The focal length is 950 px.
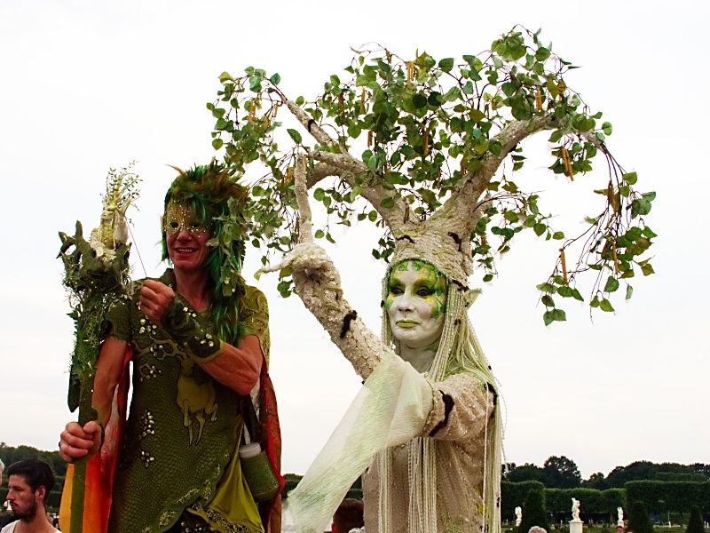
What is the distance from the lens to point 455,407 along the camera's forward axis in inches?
165

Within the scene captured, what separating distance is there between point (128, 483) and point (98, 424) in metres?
0.26

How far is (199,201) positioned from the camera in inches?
144

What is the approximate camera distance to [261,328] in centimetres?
370

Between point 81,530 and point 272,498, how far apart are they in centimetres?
70

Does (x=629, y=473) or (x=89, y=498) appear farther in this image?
(x=629, y=473)

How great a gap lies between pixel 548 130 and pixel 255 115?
154 centimetres

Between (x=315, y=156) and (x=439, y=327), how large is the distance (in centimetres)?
107

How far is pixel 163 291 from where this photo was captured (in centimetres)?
326

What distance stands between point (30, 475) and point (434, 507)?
2.20 metres

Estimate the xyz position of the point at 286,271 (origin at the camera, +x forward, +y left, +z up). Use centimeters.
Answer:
(397, 29, -2)

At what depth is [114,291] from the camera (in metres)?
3.42

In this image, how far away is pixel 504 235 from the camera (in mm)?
5586

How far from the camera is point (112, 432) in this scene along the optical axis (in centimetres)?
354

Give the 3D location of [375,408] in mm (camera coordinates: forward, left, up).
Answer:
(3797, -84, -568)

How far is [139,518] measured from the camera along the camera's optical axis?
11.1ft

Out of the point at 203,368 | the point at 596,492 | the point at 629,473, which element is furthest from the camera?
the point at 629,473

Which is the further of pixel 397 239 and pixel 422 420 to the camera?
pixel 397 239

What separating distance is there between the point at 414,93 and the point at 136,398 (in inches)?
80.7

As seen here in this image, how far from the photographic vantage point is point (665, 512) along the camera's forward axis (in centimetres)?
4553

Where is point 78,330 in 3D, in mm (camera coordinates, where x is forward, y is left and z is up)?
(3459, 1011, -232)

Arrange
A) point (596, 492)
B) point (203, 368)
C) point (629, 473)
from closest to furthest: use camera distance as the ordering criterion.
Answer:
point (203, 368) < point (596, 492) < point (629, 473)

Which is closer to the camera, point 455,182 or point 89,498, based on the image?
point 89,498
